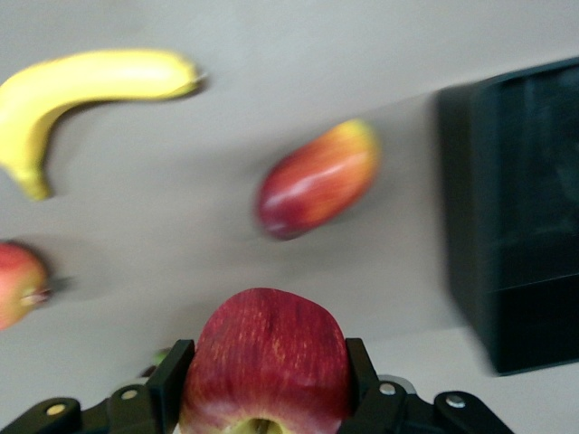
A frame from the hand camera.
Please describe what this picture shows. A black gripper is positioned around a red fruit above a pale surface, on which a banana, other reddish fruits and a dark open container are also visible.
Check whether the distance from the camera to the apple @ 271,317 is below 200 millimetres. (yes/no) Yes.
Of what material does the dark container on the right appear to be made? It appears to be made of plastic.
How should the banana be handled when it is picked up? Gently, to avoid bruising it.
